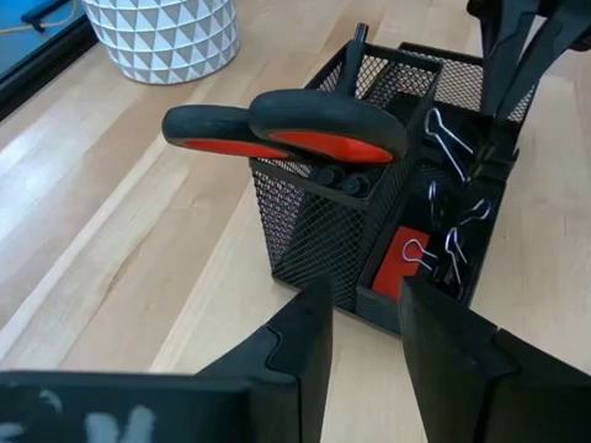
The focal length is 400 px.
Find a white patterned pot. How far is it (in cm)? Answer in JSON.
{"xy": [169, 38], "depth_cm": 33.7}
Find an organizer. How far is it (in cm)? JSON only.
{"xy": [321, 223], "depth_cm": 16.9}
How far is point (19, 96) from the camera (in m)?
0.357
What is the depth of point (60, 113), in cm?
34.8
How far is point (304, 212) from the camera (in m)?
0.168
